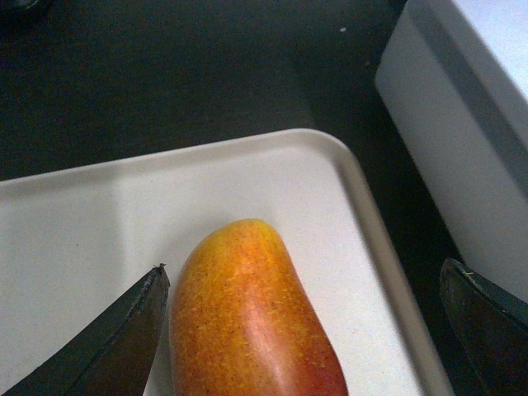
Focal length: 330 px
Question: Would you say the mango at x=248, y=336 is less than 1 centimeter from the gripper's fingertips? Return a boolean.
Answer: false

